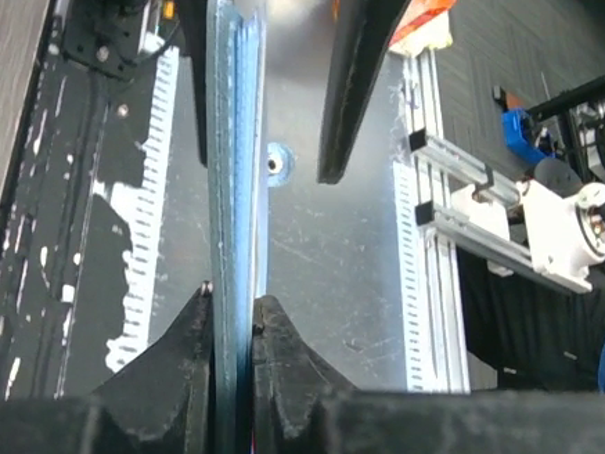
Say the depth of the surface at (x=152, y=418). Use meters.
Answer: Its depth is about 0.069 m.
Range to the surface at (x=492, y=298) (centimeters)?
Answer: It's roughly 105.7 cm from the lens.
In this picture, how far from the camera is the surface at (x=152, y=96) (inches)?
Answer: About 22.0 in.
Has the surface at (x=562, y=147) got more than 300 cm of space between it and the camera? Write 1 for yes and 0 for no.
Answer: 1
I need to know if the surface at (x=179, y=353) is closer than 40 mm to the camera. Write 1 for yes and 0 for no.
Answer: 0
